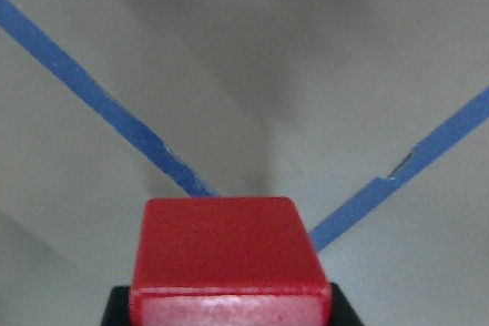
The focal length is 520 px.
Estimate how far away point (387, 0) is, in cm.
18.0
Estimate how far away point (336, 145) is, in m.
0.20
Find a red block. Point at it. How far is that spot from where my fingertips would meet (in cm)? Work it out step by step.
Where the fingertips would meet: at (223, 312), depth ≈ 16.0 cm
Red block: at (231, 292), depth ≈ 12.3 cm
Ahead = object depth − fingertip depth = 12.3 − 16.0 = -3.7 cm
Right of the fingertips ≈ -0.1 cm
Down from the fingertips ≈ -1.8 cm
Distance = √(ahead² + right² + down²) = √((-3.7)² + (-0.1)² + (-1.8)²) = 4.1 cm
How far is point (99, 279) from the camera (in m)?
0.23
